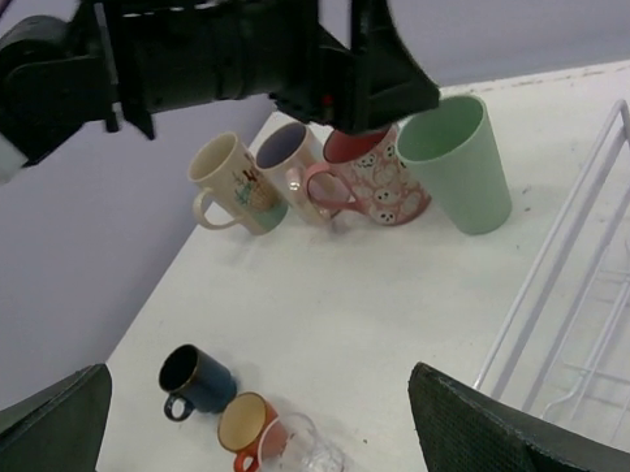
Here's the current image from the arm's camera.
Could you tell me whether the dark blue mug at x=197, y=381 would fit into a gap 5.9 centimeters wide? No.
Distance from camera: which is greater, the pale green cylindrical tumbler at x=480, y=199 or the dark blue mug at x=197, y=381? The dark blue mug.
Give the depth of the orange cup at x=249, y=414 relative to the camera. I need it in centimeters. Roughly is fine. 53 centimeters.
